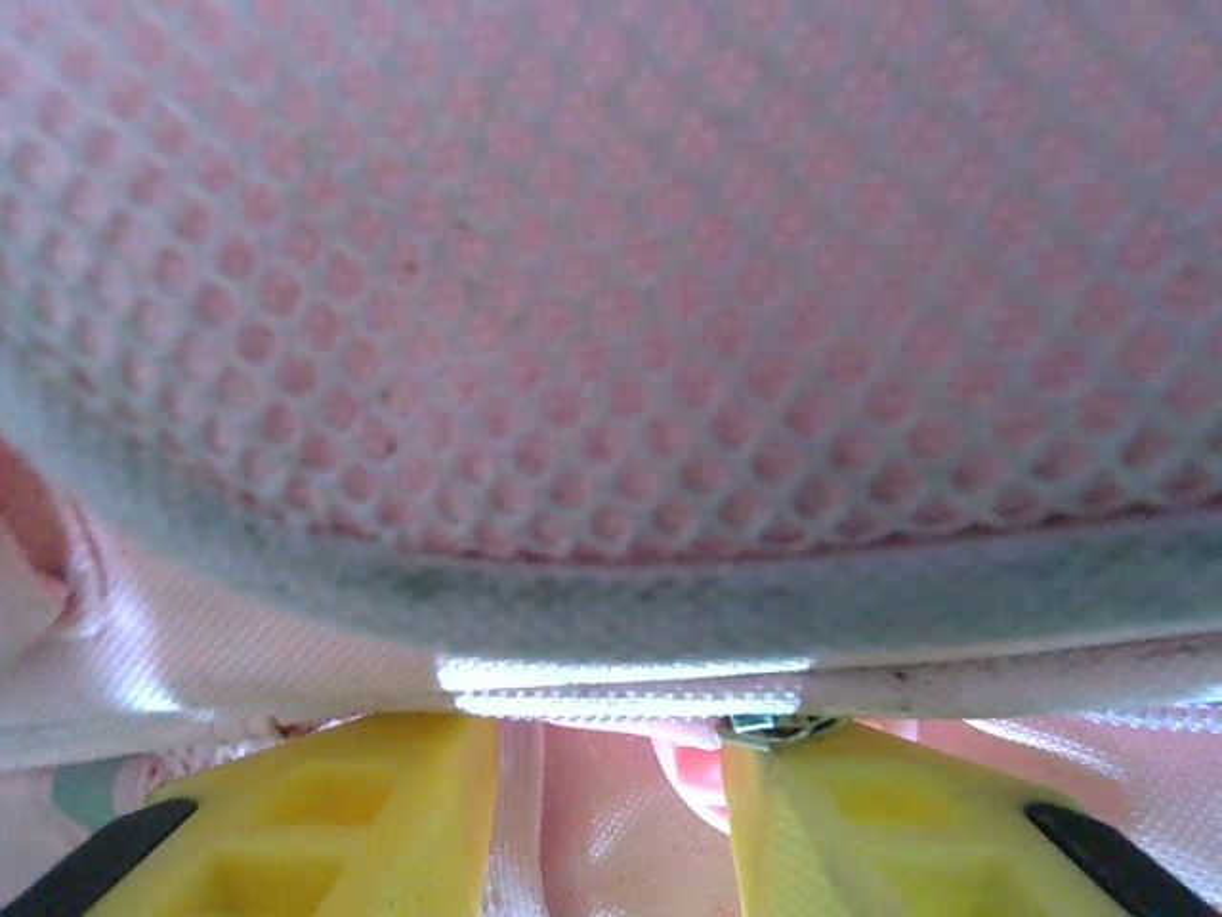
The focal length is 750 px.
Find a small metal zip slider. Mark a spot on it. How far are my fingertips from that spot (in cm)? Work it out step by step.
Where the fingertips would meet: at (617, 727), depth ≈ 9.4 cm
Small metal zip slider: at (757, 730), depth ≈ 7.4 cm
Forward = object depth - fingertip depth = 7.4 - 9.4 = -2.0 cm
Right of the fingertips ≈ 1.3 cm
Down from the fingertips ≈ -0.7 cm
Straight-line distance = √(forward² + right² + down²) = √((-2.0)² + 1.3² + (-0.7)²) = 2.5 cm
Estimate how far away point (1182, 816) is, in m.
0.11
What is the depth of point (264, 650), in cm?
7.0
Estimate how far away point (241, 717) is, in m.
0.08
